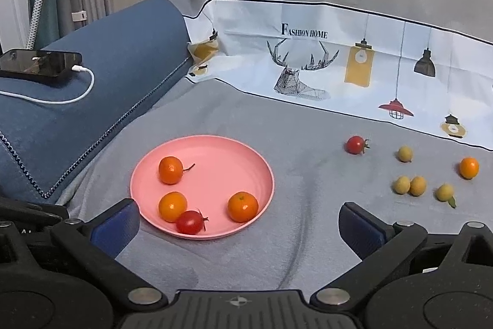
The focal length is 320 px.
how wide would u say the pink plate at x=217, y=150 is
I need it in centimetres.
I'd estimate 20.1cm.
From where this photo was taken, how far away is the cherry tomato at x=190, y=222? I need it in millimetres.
374mm from the camera.
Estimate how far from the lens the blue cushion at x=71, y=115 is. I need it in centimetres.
I'd estimate 41.4cm.
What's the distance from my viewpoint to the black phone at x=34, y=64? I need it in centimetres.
It's roughly 40.5cm from the lens.
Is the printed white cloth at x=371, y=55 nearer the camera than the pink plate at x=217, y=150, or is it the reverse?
The pink plate, by the look of it.
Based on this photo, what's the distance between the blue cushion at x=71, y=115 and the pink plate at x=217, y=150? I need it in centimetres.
The distance is about 23.3cm.
